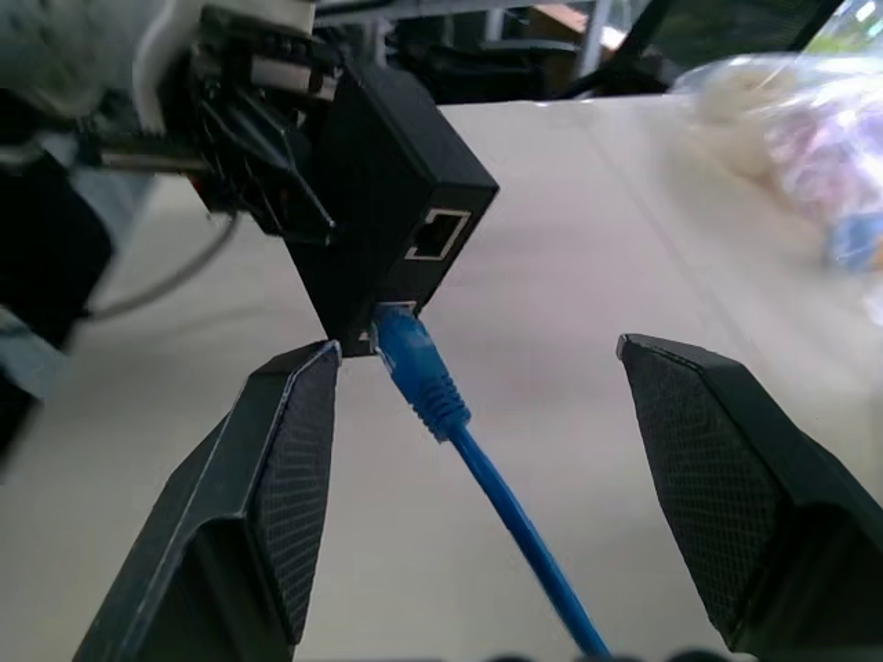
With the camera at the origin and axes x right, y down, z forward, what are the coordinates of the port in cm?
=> [0.0, -2.0, 12.2]
